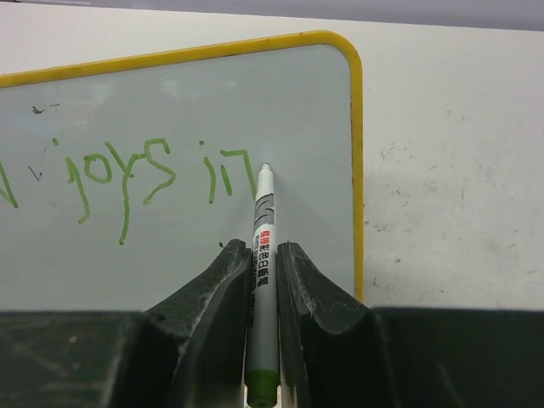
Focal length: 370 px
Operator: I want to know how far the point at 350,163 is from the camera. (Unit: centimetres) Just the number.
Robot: 20.4
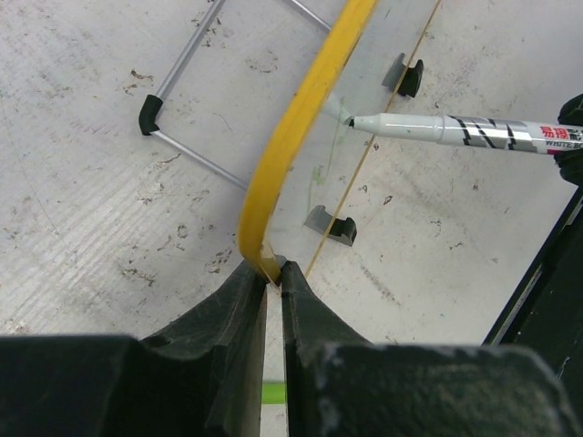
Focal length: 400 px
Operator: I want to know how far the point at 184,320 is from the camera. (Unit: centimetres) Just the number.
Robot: 8.9
